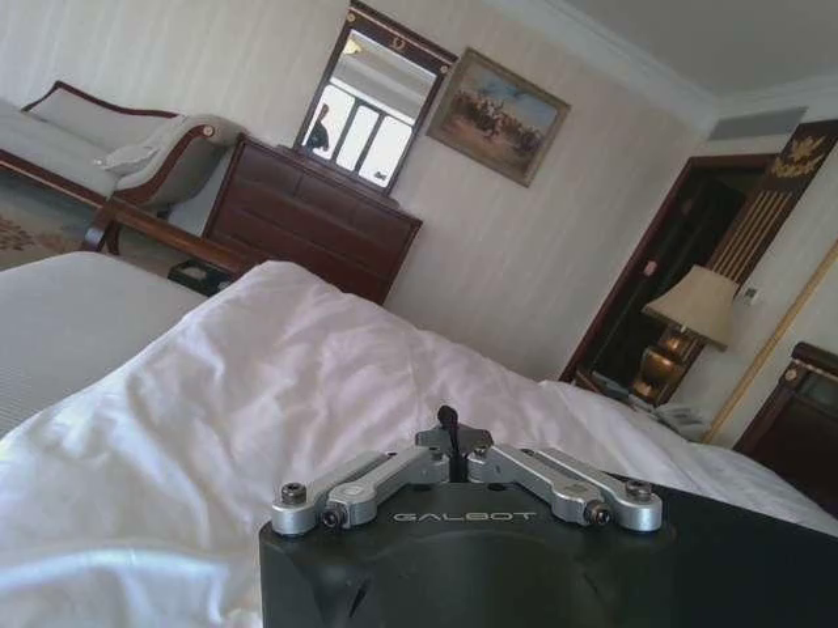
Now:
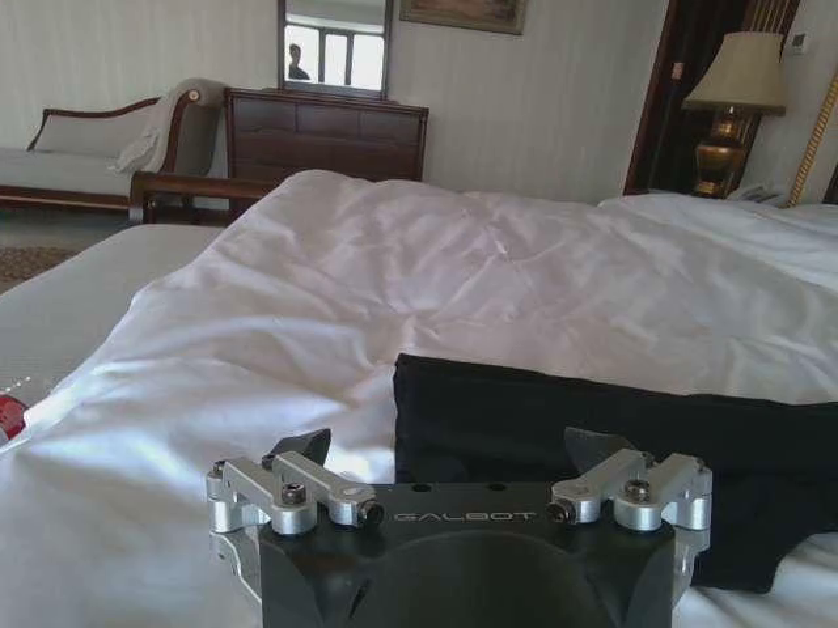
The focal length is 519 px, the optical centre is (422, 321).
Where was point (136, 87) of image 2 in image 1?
[159, 95]
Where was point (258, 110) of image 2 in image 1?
[265, 164]
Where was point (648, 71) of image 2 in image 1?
[625, 259]
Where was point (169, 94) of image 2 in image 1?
[185, 119]
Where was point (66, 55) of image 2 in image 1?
[103, 42]
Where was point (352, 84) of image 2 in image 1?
[364, 166]
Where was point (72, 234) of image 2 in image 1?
[29, 207]
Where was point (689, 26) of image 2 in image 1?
[669, 237]
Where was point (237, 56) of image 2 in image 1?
[266, 107]
